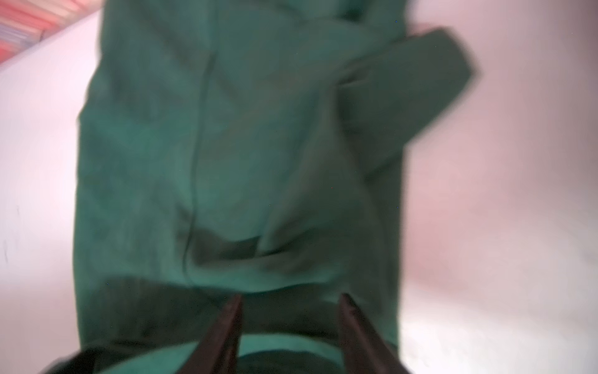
From the lens, the spot at pixel x=47, y=100 is about 8.4 inches away.
Seen from the camera, the green cloth at pixel x=226, y=146 lies at a depth of 5.2 inches.
From where the picture was taken, the spot at pixel x=272, y=292 is about 4.8 inches away.
